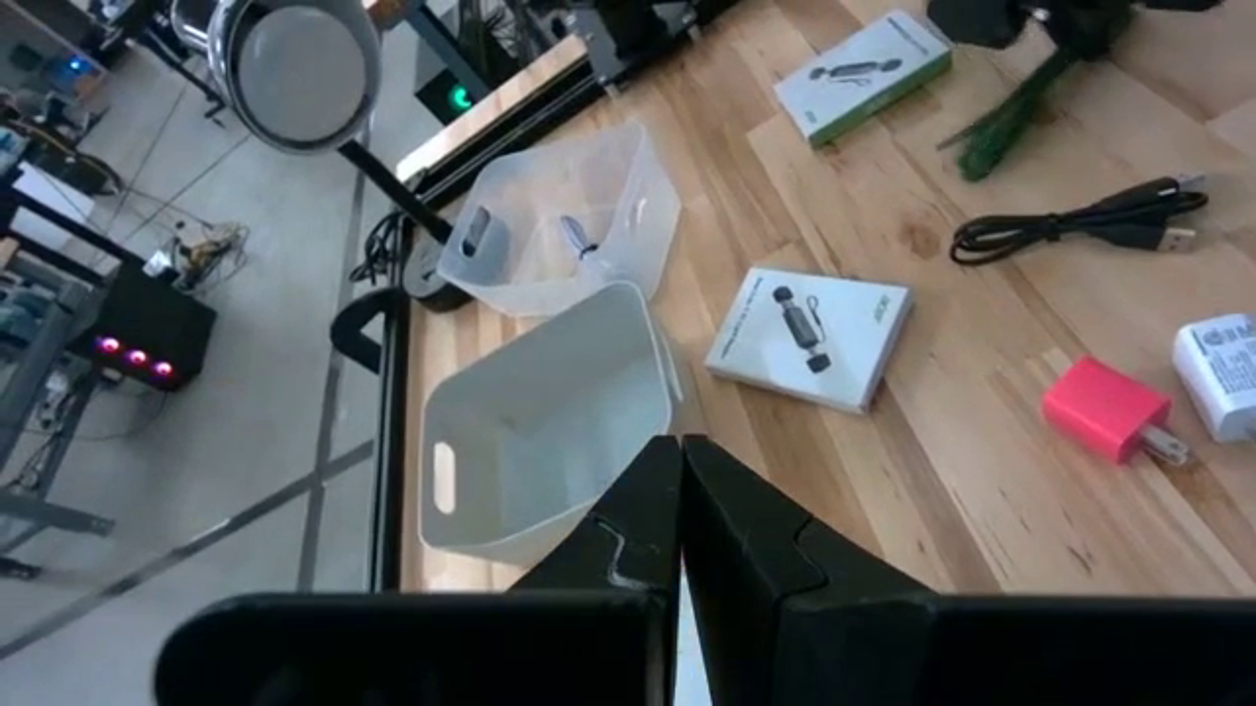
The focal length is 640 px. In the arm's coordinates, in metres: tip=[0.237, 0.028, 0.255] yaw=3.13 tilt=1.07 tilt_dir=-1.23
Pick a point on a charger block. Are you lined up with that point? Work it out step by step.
Charger block: pixel (1109, 410)
Where the gripper would land, going straight down: (962, 684)
Error right in the image ~ 0.098 m
Error up in the image ~ 0.101 m
Image right, in the arm's axes = (cos(yaw), sin(yaw)) = (cos(3.13), sin(3.13)) = (-1.000, 0.012)
Image up, in the arm's axes = (-sin(yaw), cos(yaw)) = (-0.012, -1.000)
Move = error right * image right + error up * image up = 0.098 * (-1.000, 0.012) + 0.101 * (-0.012, -1.000) = (-0.099, -0.100) m
Target = tip + move = (0.237, 0.028) + (-0.099, -0.100) = (0.138, -0.072) m
Length of the move = sqrt((-0.099)**2 + (-0.100)**2) = 0.141 m
Lined up (within 0.02 m)? 0.141 >= 0.02, so no
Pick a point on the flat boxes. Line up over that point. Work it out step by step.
Flat boxes: pixel (809, 340)
Where the gripper would land, going straight down: (962, 684)
Error right in the image ~ -0.033 m
Error up in the image ~ 0.200 m
Image right, in the arm's axes = (cos(yaw), sin(yaw)) = (cos(3.13), sin(3.13)) = (-1.000, 0.012)
Image up, in the arm's axes = (-sin(yaw), cos(yaw)) = (-0.012, -1.000)
Move = error right * image right + error up * image up = -0.033 * (-1.000, 0.012) + 0.200 * (-0.012, -1.000) = (0.031, -0.200) m
Target = tip + move = (0.237, 0.028) + (0.031, -0.200) = (0.268, -0.172) m
Length of the move = sqrt(0.031**2 + (-0.200)**2) = 0.202 m
Lined up to begin with (within 0.02 m)? 0.202 >= 0.02, so no
